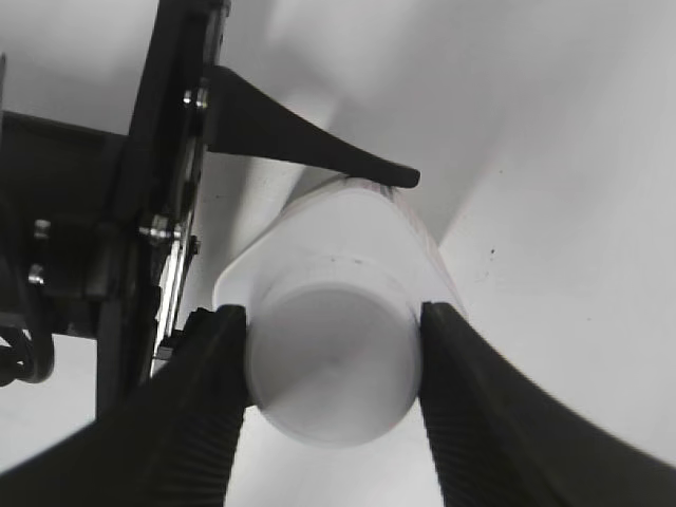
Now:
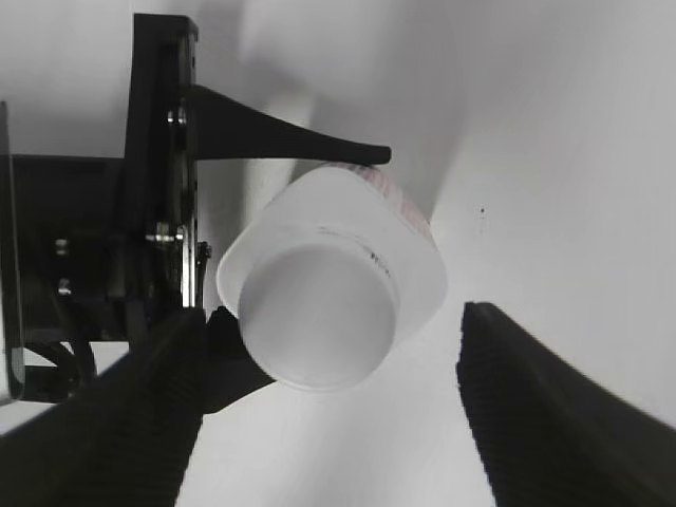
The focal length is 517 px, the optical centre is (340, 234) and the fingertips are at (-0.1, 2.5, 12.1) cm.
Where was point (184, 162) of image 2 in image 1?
[193, 148]
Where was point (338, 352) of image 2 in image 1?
[347, 409]
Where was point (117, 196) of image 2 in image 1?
[113, 180]
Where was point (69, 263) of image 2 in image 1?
[47, 250]
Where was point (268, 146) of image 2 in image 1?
[290, 149]
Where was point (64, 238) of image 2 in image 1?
[46, 219]
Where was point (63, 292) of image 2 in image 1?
[34, 280]
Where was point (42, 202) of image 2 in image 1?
[26, 173]
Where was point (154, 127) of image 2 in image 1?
[167, 105]
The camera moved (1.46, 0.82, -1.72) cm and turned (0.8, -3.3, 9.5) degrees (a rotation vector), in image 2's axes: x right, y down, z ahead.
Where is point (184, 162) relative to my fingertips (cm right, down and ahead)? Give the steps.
In image 1: (193, 148)
Lens distortion: small
With the camera's turn undone = (193, 148) rotated by (-0.8, 3.3, -9.5) degrees = (214, 179)
Disparity in x = 214 − 184 = 30 px
Pixels from centre = 214 − 340 = -126 px
Depth = (focal length × move right − pixels from centre × move ahead) ÷ disparity = (517 × 1.46 − (-126) × (-1.72)) ÷ 30 = (754.82 − 216.72) ÷ 30 = 538.1 ÷ 30 = 17.9 cm
Right of the camera = (x − centre x) × depth ÷ focal length = (184 − 340) × 17.9 ÷ 517 = -5.4 cm
Down from the camera = (y − centre y) × depth ÷ focal length = (162 − 234) × 17.9 ÷ 517 = -2.5 cm
Offset = (right, down, depth) − fingertips = (-5.4, -2.5, 17.9) − (-0.1, 2.5, 12.1) = (-5.3, -5.0, 5.8) cm
Would closing now pinch that exact spot? no
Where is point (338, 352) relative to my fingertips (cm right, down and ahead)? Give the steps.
In image 1: (347, 409)
Lens distortion: small
With the camera's turn undone = (347, 409) rotated by (-0.8, 3.3, -9.5) degrees = (406, 412)
Disparity in x = 406 − 338 = 68 px
Pixels from centre = 406 − 340 = 66 px
Depth = (focal length × move right − pixels from centre × move ahead) ÷ disparity = (517 × 1.46 − 66 × (-1.72)) ÷ 68 = (754.82 − (-113.52)) ÷ 68 = 868.34 ÷ 68 = 12.8 cm
Right of the camera = (x − centre x) × depth ÷ focal length = (338 − 340) × 12.8 ÷ 517 = 0.0 cm
Down from the camera = (y − centre y) × depth ÷ focal length = (352 − 234) × 12.8 ÷ 517 = 2.9 cm
Offset = (right, down, depth) − fingertips = (0.0, 2.9, 12.8) − (-0.1, 2.5, 12.1) = (0.1, 0.4, 0.7) cm
Would closing now pinch that exact spot? yes
